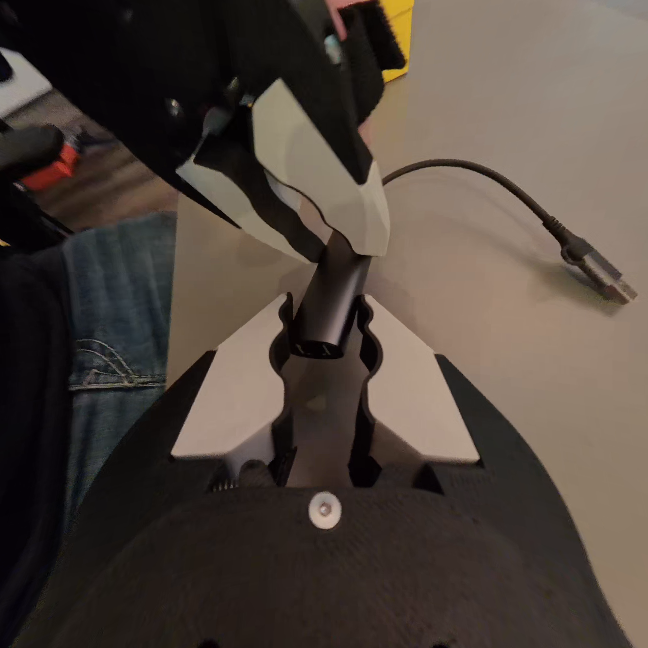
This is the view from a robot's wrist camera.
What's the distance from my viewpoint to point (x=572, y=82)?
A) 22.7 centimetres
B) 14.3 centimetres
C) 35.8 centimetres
A)
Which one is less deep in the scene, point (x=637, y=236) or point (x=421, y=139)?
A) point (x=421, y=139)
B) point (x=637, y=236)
B)
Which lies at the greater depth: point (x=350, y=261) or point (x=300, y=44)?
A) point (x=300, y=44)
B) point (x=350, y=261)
B)
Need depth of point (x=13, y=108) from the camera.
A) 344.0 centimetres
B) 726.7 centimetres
A)
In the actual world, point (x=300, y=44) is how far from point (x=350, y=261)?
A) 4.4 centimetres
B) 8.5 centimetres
B)
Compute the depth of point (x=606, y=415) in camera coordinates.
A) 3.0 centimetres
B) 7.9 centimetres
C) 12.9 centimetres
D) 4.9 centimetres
C)
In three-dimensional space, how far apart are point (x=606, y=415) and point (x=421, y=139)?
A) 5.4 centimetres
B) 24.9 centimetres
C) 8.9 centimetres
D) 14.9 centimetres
B)
